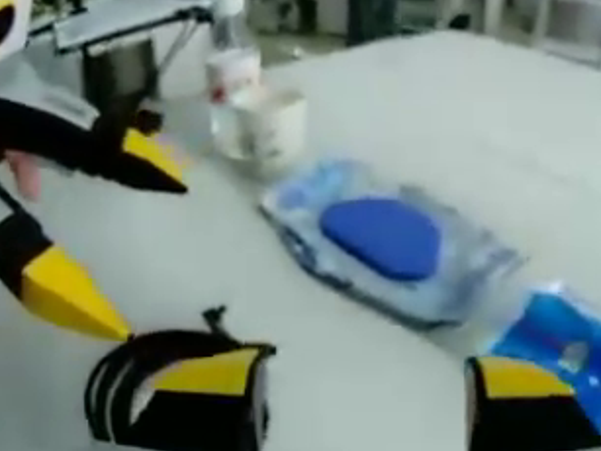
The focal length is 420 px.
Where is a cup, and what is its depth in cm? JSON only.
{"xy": [271, 114], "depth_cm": 36.6}
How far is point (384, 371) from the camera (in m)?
0.230
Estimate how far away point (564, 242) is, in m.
0.332
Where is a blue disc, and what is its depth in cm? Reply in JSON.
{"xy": [388, 236], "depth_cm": 32.3}
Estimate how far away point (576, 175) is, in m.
0.429
